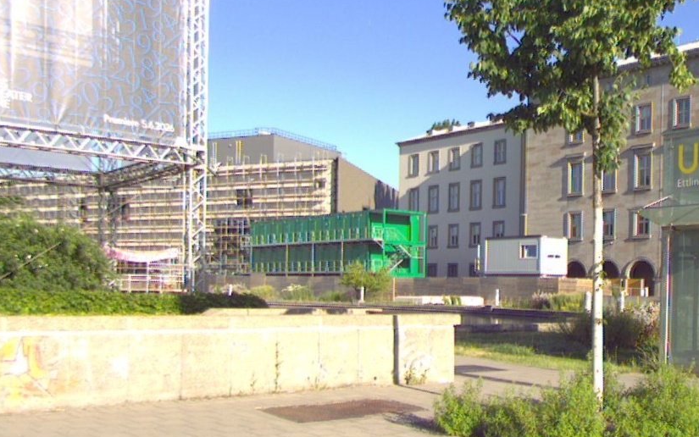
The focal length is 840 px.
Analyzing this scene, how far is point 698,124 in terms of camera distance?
47.0 ft

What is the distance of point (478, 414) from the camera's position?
770cm

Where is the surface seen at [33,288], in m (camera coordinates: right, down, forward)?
(-5.04, 1.12, 14.21)

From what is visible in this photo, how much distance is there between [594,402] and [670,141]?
8819 millimetres

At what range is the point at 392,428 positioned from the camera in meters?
7.89

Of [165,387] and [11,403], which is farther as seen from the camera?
[165,387]

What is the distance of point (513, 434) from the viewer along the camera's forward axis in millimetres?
7177

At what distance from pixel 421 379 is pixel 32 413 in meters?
5.10

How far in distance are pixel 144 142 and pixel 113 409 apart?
877 centimetres

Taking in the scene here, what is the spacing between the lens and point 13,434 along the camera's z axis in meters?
7.37

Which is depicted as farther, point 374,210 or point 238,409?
point 374,210

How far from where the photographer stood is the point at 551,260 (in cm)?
6186

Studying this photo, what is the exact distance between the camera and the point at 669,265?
574 inches

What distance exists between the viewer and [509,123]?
28.2ft

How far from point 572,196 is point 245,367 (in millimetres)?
66674

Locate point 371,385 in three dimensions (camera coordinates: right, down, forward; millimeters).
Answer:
(290, 2070, 10709)

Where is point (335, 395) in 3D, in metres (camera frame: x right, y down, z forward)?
(-0.15, 2.00, 9.87)

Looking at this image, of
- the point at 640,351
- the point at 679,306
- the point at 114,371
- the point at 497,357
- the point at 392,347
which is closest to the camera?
the point at 114,371

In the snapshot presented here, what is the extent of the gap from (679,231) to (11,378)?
36.2ft

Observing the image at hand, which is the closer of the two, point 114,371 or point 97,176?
point 114,371

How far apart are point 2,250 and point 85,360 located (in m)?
7.15

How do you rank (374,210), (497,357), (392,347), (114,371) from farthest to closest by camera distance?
(374,210) > (497,357) > (392,347) > (114,371)

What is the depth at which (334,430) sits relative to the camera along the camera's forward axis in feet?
25.1
